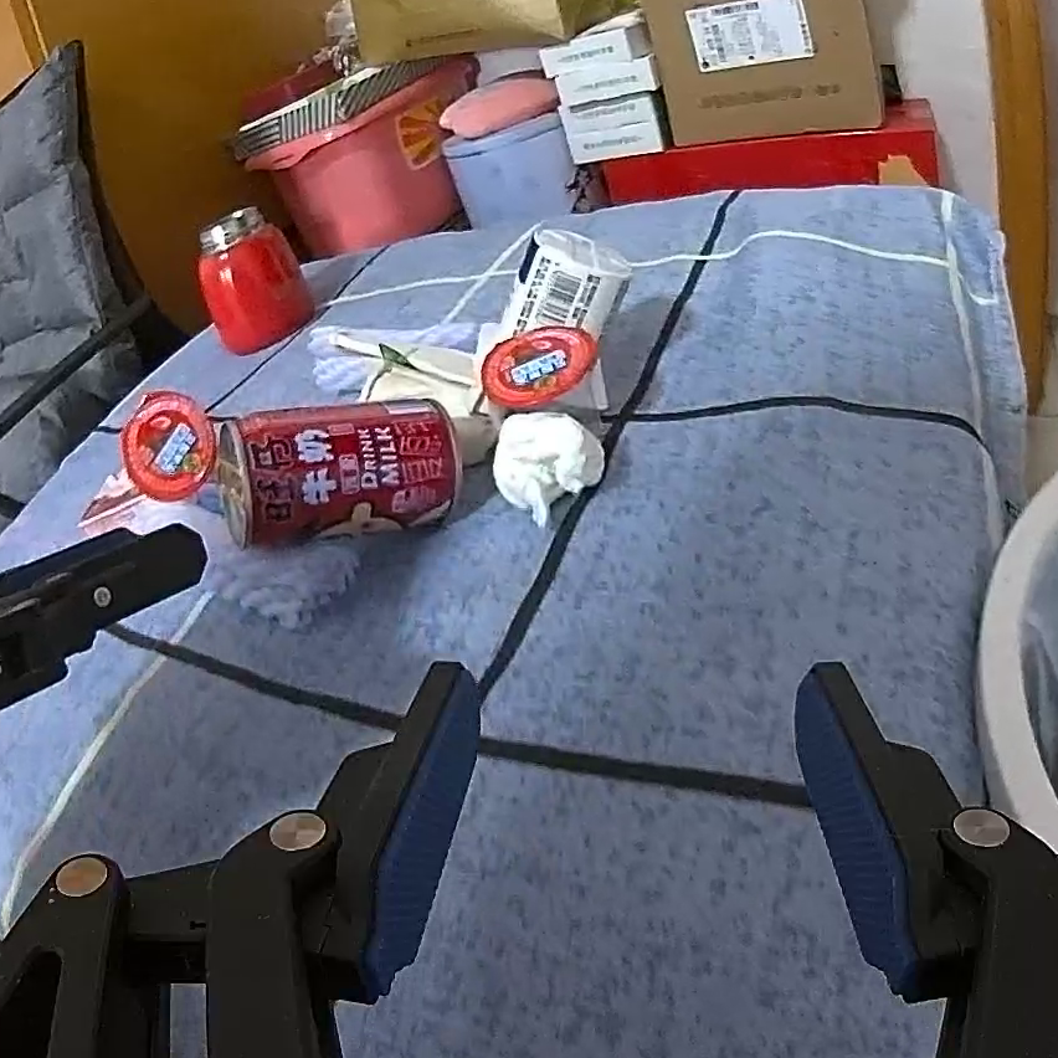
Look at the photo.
(1) I'd like to know the width of the white tissue near <544, 456>. Tell me briefly.
Solution: The white tissue near <544, 456>: about 1.6 in.
(2) For this image, determine the depth of the white tissue near <544, 456>. Tell me briefly.
Solution: Depth: 10.9 in.
